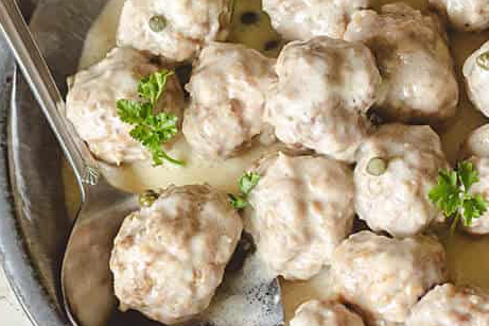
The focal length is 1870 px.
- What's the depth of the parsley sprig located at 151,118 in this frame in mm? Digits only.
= 646
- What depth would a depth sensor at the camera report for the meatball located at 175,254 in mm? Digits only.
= 625
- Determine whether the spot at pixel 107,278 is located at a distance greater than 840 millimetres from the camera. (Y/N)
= N
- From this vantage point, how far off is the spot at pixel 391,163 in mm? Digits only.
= 627
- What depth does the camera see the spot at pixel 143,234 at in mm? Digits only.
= 633
